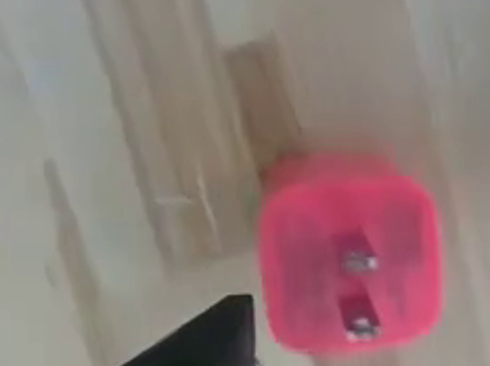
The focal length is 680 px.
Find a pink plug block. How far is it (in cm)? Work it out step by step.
Location: (348, 231)
Edges: (260, 255), (438, 255)
Apparent span = 438 − 260 = 178 px
True span ≈ 3.6 cm
Depth = focal length × true span ÷ apparent span = 680 × 3.6 ÷ 178 = 13.8 cm
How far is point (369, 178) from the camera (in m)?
0.134
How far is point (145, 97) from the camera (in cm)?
16.1
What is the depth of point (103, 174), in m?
0.165
